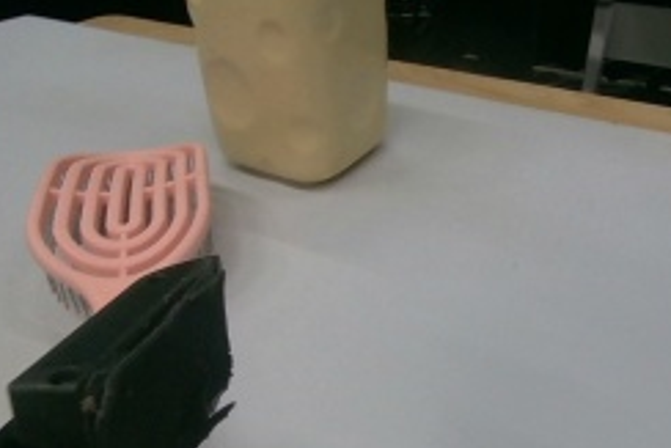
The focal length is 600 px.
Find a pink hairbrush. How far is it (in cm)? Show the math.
Pixel: (116, 224)
Edges: (28, 240), (206, 222)
Span in pixels = sqrt((206 - 28)^2 + (240 - 222)^2) = 179 px
Actual span ≈ 6.9 cm
Depth = focal length * actual span / span in pixels = 600 * 6.9 / 179 = 23.1 cm
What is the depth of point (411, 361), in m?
0.230
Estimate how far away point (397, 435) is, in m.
0.203
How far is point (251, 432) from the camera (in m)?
0.204
